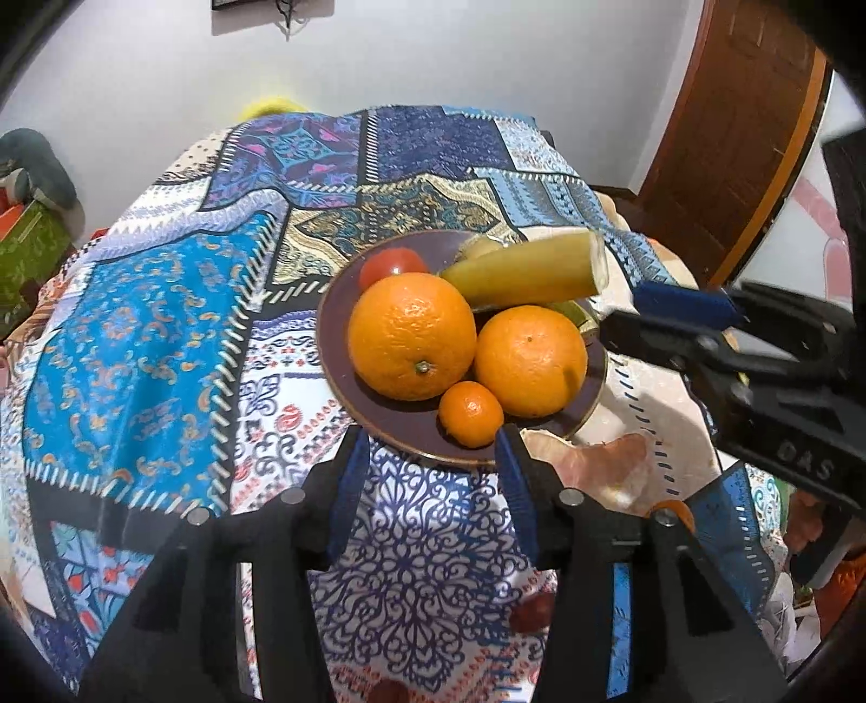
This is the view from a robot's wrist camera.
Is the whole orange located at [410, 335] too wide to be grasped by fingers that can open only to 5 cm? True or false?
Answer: True.
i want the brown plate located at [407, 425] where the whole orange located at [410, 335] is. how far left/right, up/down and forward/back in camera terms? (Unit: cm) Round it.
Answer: 0 to the right, 5 up and 2 back
